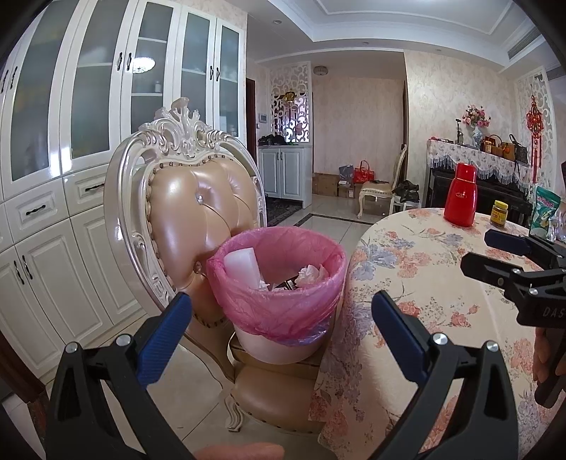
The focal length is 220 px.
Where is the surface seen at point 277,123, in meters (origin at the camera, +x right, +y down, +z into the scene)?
(-0.081, -1.820, 3.317)

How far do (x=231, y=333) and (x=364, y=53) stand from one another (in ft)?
11.35

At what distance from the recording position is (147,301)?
0.25m

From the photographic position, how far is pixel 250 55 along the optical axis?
250.8 centimetres

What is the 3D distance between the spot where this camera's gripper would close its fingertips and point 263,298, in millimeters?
160

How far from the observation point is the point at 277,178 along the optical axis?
3.36 m

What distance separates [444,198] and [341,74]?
2870mm

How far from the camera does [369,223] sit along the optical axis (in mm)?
2728

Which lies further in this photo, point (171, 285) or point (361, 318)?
point (171, 285)

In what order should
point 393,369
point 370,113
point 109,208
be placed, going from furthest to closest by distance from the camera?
point 370,113
point 109,208
point 393,369

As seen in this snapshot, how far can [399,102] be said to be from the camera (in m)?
2.96

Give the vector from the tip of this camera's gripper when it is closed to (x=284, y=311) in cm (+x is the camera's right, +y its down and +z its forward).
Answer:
(0.3, 7.2, 15.5)

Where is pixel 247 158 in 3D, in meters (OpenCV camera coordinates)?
(-0.107, -0.228, 0.637)

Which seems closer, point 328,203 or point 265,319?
point 265,319

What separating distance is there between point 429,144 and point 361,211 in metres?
1.31

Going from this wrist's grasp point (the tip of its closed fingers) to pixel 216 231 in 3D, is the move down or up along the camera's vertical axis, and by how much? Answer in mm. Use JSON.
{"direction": "up", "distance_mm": 38}

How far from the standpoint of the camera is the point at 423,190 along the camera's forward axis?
7.368ft

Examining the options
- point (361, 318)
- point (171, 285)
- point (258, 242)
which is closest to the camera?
point (361, 318)

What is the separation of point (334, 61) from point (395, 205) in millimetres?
2434

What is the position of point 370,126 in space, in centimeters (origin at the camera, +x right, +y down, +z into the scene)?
(159.8, -194.6, 342.3)

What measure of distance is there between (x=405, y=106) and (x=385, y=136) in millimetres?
695

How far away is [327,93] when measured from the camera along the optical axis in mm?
3551

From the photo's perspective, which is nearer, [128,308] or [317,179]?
[128,308]

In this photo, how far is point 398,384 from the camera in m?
0.17

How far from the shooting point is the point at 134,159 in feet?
0.85

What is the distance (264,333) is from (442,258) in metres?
0.43

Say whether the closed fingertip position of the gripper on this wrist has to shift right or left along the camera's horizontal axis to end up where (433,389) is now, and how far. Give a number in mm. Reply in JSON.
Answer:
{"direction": "right", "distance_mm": 45}
